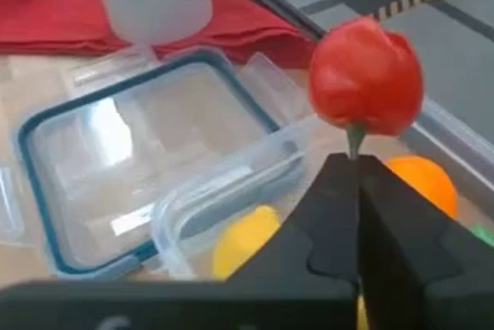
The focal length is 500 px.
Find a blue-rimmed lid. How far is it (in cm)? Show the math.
Position in the image: (116, 144)
Opposite edges: (39, 208), (271, 118)
Apparent span = sqrt((271 - 39)^2 + (208 - 118)^2) = 249 px
Actual span: about 16.8 cm
Depth = focal length * actual span / apparent span = 500 * 16.8 / 249 = 33.7 cm
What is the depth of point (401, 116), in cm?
10.6
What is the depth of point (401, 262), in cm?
6.7
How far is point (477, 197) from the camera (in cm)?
27.9
